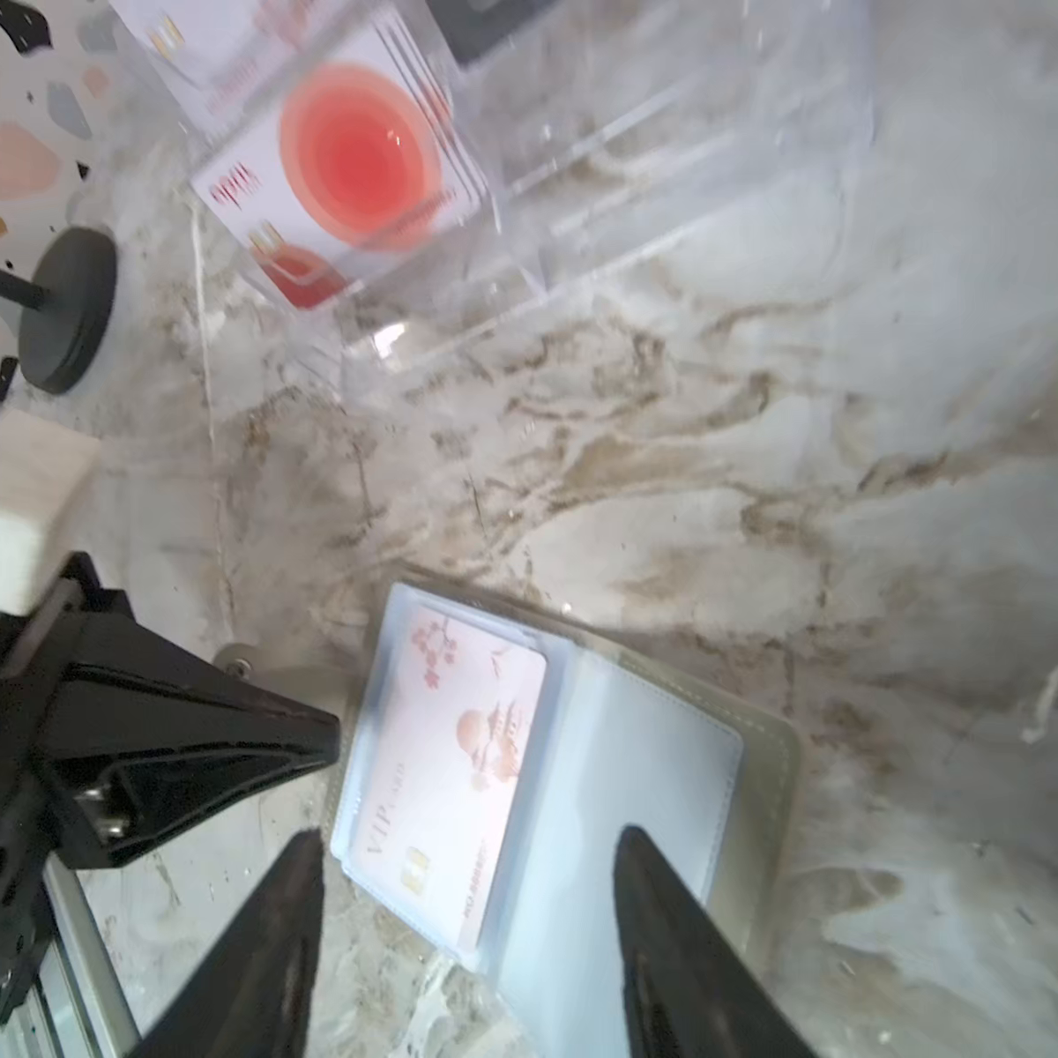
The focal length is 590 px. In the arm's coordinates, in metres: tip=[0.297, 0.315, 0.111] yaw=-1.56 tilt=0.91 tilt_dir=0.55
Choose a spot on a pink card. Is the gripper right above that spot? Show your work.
Pink card: at (460, 699)
Going straight down, the gripper lands at: (626, 805)
Error right in the picture ≈ -0.054 m
Error up in the picture ≈ 0.025 m
Picture right, in the arm's axes = (cos(yaw), sin(yaw)) = (cos(-1.56), sin(-1.56)) = (0.011, -1.000)
Picture up, in the arm's axes = (-sin(yaw), cos(yaw)) = (1.000, 0.011)
Move = error right · picture right + error up · picture up = -0.054 · (0.011, -1.000) + 0.025 · (1.000, 0.011) = (0.024, 0.054) m
Goal = tip + move = (0.297, 0.315) + (0.024, 0.054) = (0.321, 0.369) m
Length of the move = √(0.024² + 0.054²) = 0.059 m
Lined up (within 0.02 m)? 0.059 ≥ 0.02, so no
